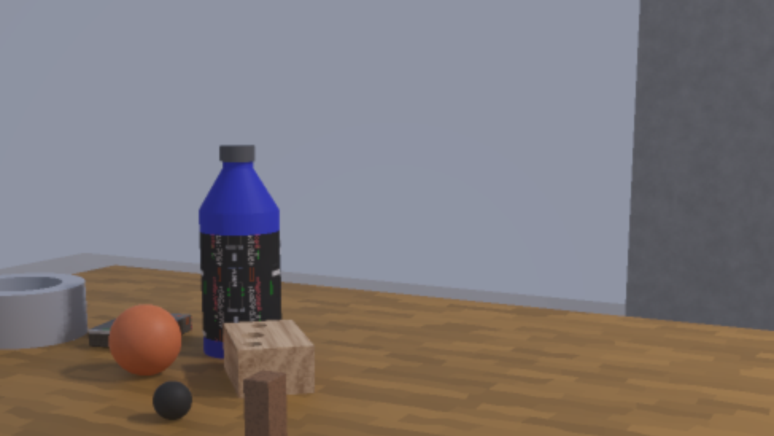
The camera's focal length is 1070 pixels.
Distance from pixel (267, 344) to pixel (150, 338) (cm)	9.7
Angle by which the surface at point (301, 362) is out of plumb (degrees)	0
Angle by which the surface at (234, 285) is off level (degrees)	90
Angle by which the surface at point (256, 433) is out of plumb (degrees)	0
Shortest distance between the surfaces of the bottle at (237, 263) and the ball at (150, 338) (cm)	4.2
